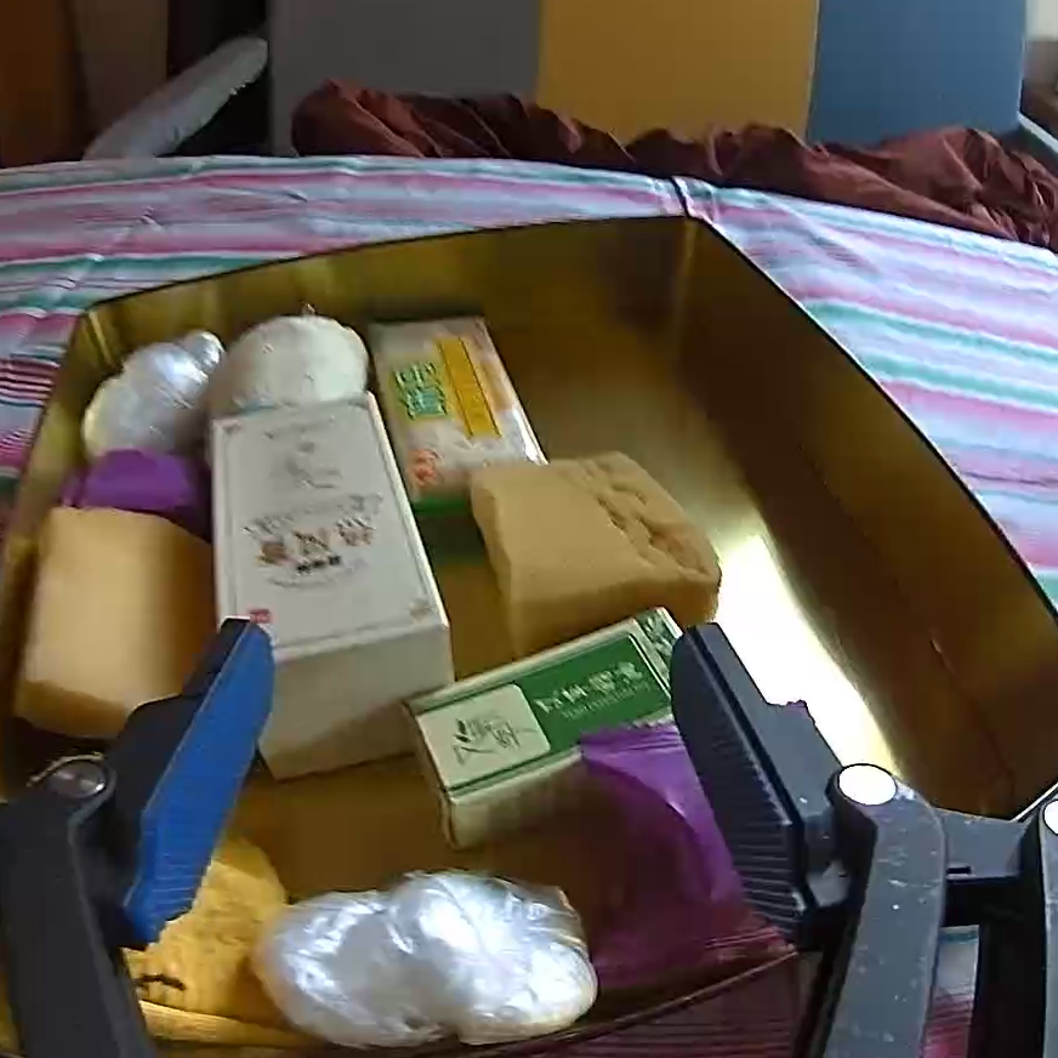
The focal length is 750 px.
Using only one horizontal arrow key, which one, right or left, walks a crosshair from the purple snack packet at (658, 929) onto the sponge block at (125, 601)?
[A] left
[B] right
[A] left
To keep the sponge block at (125, 601) in view, which half of the photo should you cover, the left or right?
[A] left
[B] right
[B] right
Suppose the left side of the image were blacked out. Would the white carton at (322, 557) be hidden?
[A] no
[B] yes
[B] yes
